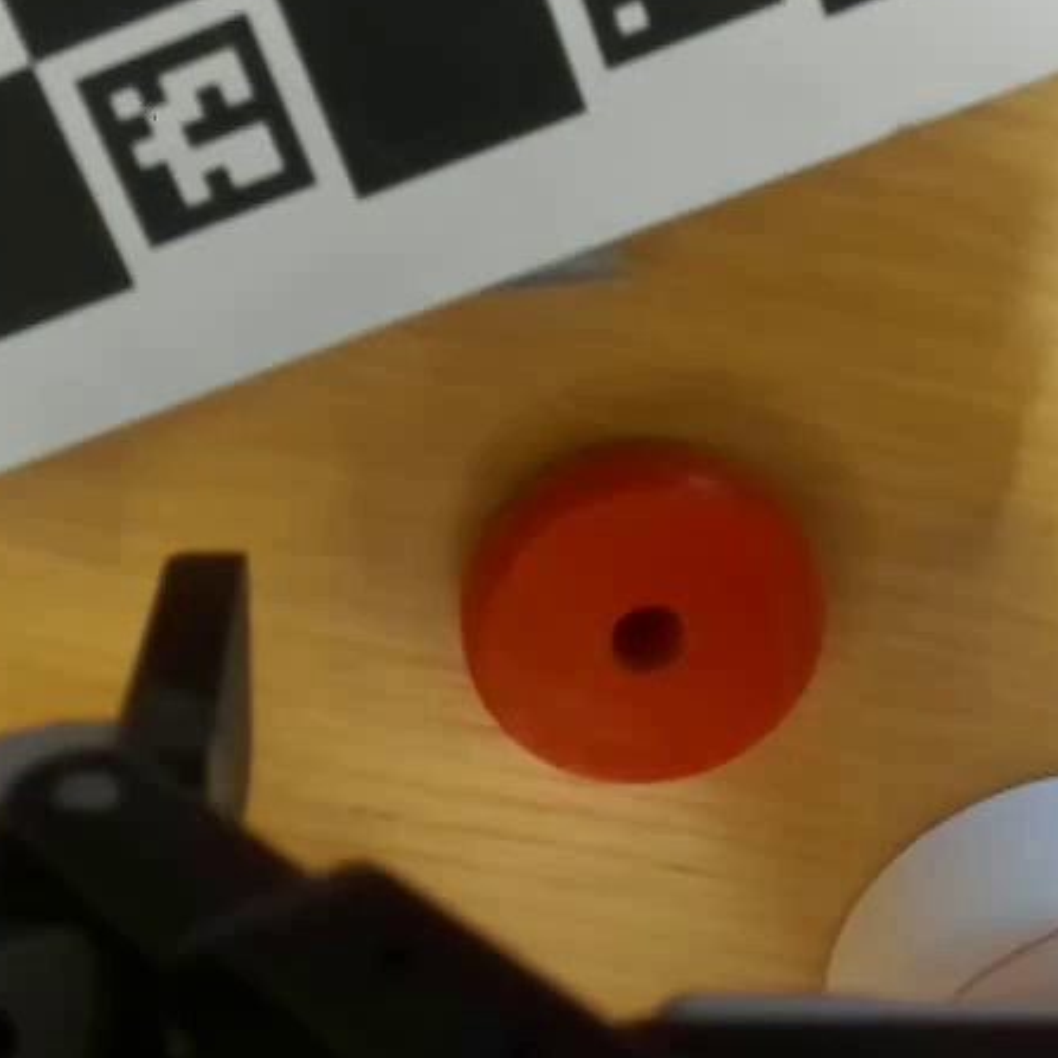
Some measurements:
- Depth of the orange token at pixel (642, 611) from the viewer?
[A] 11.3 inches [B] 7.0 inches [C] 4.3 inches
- B
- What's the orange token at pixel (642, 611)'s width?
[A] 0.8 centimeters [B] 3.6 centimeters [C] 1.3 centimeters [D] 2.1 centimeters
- B
